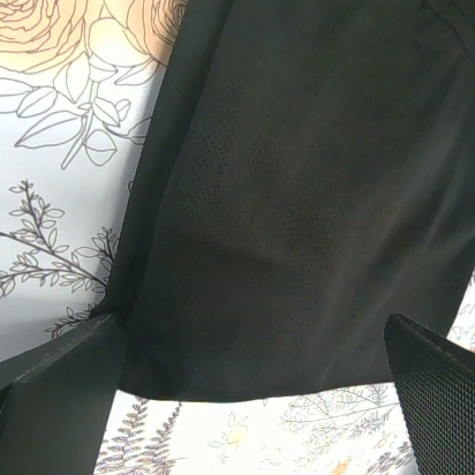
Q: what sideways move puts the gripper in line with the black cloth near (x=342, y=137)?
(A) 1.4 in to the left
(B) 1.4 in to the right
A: B
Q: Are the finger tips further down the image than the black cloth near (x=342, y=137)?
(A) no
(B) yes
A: B
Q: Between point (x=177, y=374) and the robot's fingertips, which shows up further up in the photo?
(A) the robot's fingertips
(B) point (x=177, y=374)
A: A
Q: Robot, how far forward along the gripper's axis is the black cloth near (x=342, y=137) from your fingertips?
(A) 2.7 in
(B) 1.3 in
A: A
